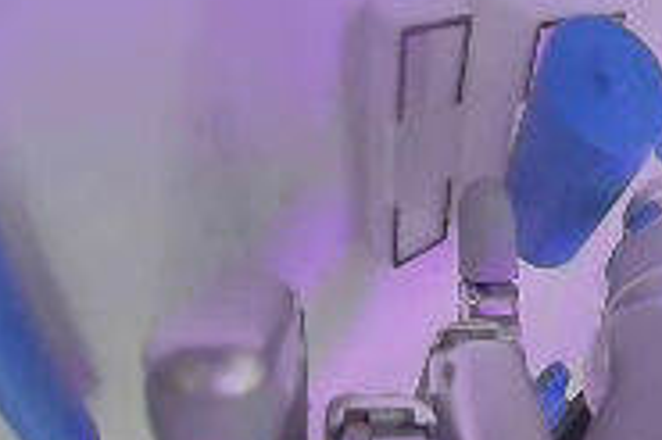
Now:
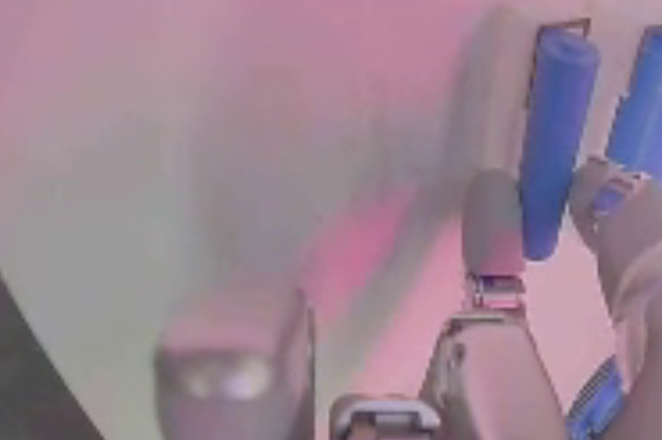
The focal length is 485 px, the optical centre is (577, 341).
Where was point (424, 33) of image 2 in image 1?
[281, 46]
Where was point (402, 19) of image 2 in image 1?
[252, 33]
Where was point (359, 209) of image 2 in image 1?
[225, 243]
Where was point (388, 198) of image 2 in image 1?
[257, 229]
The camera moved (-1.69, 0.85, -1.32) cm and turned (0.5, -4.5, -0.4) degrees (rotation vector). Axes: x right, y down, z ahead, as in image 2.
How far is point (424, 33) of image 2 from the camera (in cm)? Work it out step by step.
Same point in image 1: (281, 46)
Lens distortion: too large to triangulate
Depth by eye ≈ 9.4 cm
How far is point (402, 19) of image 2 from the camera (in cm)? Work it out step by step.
Same point in image 1: (252, 33)
Lens distortion: too large to triangulate
Depth by eye ≈ 8.8 cm
